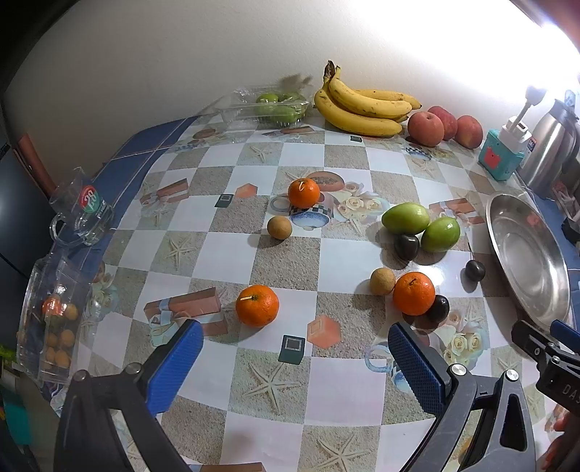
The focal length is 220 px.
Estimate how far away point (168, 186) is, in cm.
30.9
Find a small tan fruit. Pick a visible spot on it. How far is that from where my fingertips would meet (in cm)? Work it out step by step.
Where the fingertips would meet: at (293, 313), depth ≈ 13.1 cm
Small tan fruit: at (381, 284), depth ≈ 18.9 cm
Ahead = object depth − fingertip depth = 18.9 − 13.1 = 5.8 cm
Right of the fingertips ≈ 7.9 cm
Down from the fingertips ≈ -0.9 cm
Total distance = √(ahead² + right² + down²) = √(5.8² + 7.9² + (-0.9)²) = 9.8 cm
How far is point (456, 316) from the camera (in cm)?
18.3
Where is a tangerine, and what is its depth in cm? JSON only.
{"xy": [413, 294], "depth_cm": 16.8}
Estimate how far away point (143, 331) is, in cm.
19.3
